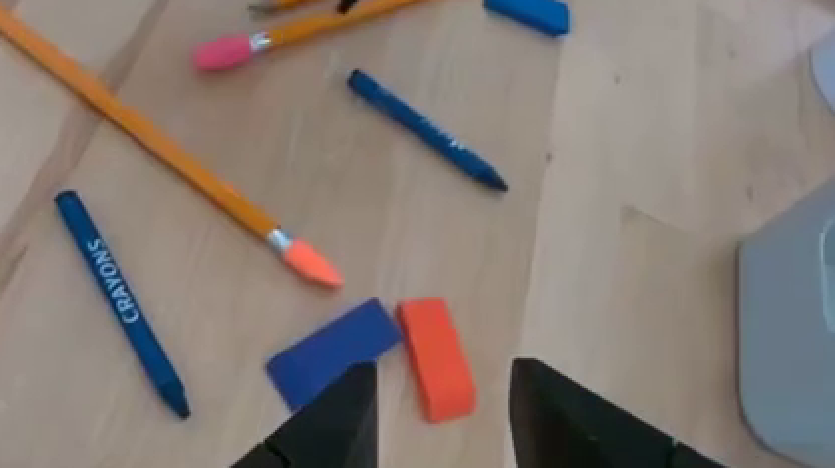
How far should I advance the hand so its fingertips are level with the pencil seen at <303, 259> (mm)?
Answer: 132 mm.
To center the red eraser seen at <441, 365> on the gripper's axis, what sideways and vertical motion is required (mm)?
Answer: The alignment correction needed for the red eraser seen at <441, 365> in the tool frame is 13 mm to the right and 63 mm down.
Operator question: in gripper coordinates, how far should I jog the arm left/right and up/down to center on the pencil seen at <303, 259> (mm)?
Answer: The sideways and vertical offset from the gripper's axis to the pencil seen at <303, 259> is 39 mm to the left and 24 mm down.
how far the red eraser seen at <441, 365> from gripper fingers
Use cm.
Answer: Around 13.8 cm to the red eraser seen at <441, 365>.
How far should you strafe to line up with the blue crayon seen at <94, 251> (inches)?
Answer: Probably 4.2 in to the left.
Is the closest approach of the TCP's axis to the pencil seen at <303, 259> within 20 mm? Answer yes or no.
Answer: No.
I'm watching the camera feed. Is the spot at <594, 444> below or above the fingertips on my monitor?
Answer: In the shot, the spot at <594, 444> is below the fingertips.
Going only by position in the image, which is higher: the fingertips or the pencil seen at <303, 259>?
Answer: The pencil seen at <303, 259> is higher in the image.
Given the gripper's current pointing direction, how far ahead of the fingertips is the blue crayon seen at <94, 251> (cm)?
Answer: Estimated 10.8 cm.
